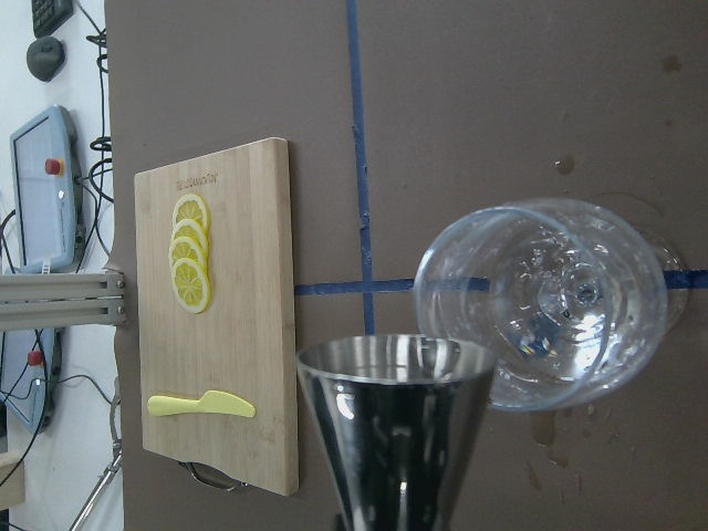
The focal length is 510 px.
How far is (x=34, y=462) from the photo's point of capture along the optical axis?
1076mm

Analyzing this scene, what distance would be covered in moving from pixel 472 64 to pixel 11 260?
3.570 ft

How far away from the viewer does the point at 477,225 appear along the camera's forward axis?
169mm

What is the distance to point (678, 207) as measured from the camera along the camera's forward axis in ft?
0.972

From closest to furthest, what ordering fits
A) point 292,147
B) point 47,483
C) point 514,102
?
1. point 514,102
2. point 292,147
3. point 47,483

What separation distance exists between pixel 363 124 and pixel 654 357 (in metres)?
0.274

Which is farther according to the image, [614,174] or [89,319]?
[89,319]

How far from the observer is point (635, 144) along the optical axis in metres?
0.310

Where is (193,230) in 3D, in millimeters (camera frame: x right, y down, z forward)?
(-167, -39, 532)

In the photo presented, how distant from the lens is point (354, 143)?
1.434 ft

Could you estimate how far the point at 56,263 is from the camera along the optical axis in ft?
3.084

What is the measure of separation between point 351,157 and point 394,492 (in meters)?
0.322

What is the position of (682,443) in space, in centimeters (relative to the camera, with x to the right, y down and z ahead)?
(18.9, 10.1, 29.6)

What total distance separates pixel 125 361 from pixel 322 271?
1.132 ft

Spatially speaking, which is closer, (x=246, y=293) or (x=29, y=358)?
(x=246, y=293)

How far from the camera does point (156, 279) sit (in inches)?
23.10

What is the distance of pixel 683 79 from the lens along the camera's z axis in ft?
0.964

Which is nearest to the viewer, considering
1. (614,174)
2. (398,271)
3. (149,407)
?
(614,174)

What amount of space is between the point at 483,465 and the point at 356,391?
25.3cm

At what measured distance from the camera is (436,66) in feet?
1.277

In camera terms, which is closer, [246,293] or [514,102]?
[514,102]

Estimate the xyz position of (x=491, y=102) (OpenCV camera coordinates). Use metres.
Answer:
(0.097, -0.117, 0.363)

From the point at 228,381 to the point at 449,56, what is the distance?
0.358 metres
